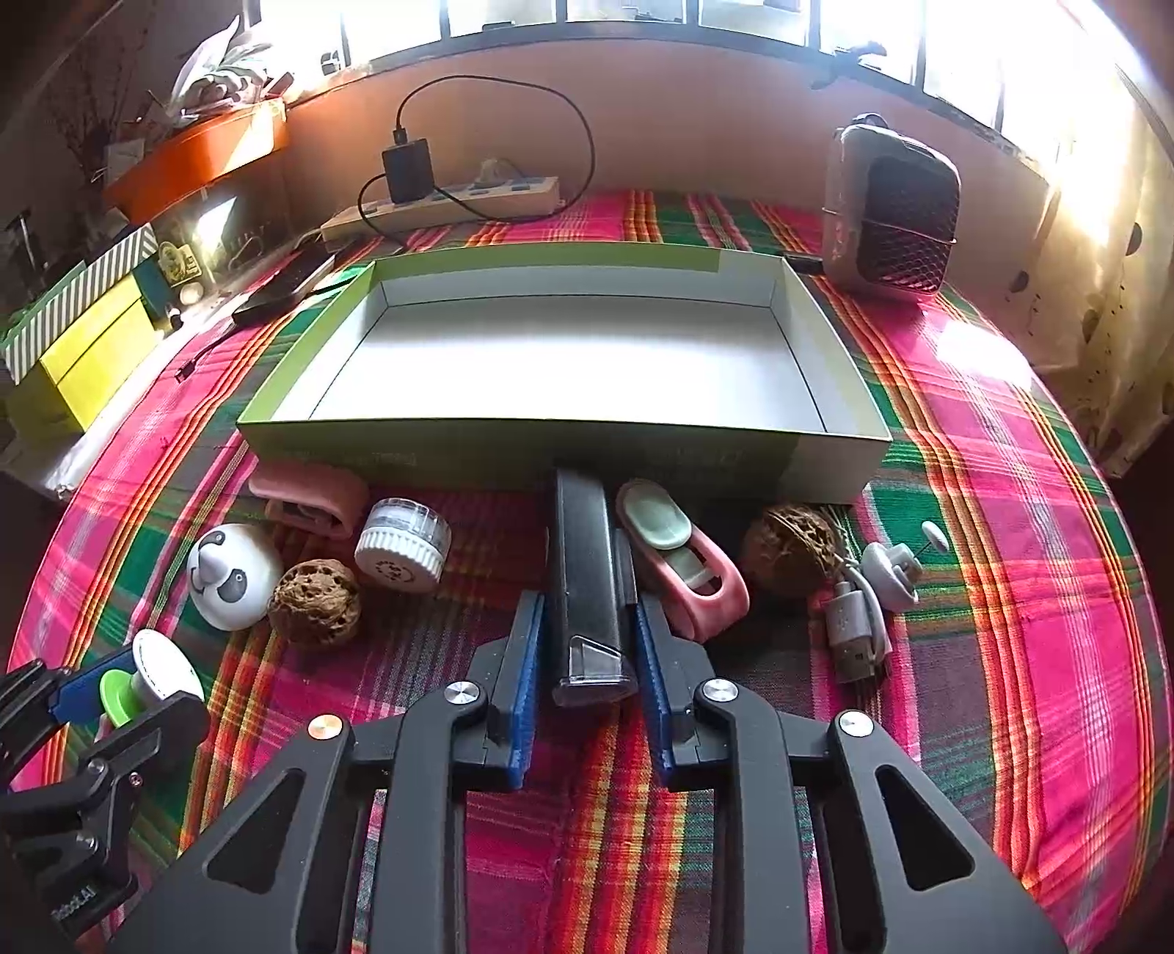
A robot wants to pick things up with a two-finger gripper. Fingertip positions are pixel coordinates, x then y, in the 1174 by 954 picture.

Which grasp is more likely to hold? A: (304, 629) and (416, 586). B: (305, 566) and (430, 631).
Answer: B

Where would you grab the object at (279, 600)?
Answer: [[351, 557], [388, 646]]

